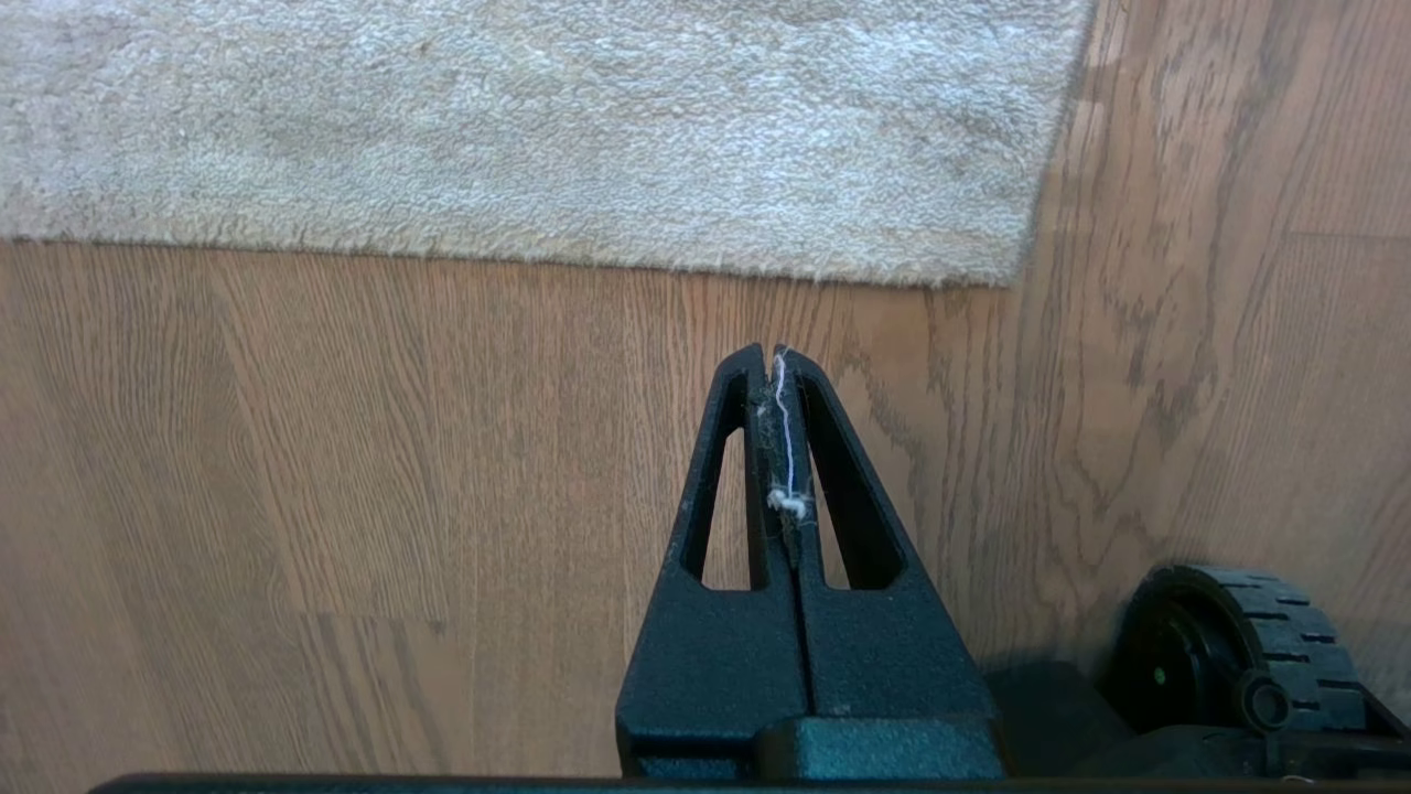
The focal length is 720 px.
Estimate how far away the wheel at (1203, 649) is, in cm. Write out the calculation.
Real size ≈ 14.2 cm
Edge pixels: (1115, 649), (1343, 649)
Size in the image = 1343 - 1115 = 228 px
Depth = focal length * real size / size in the image = 720 * 14.2 / 228 = 44.8 cm
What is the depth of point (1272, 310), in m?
0.429
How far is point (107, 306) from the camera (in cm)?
45.9
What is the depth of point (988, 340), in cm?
44.4
